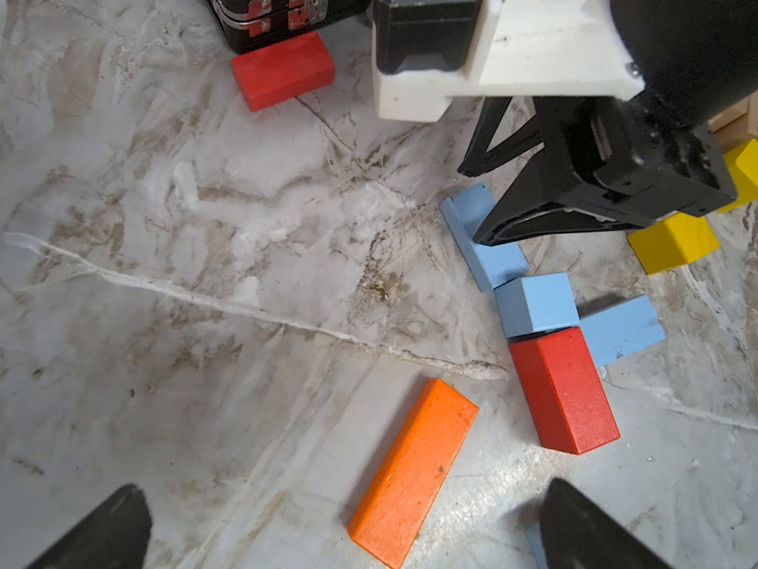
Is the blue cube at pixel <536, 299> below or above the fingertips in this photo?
Above.
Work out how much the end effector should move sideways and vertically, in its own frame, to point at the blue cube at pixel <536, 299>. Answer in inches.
Right 4.3 inches, down 0.9 inches.
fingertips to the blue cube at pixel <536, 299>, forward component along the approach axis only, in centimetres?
13.2 centimetres.
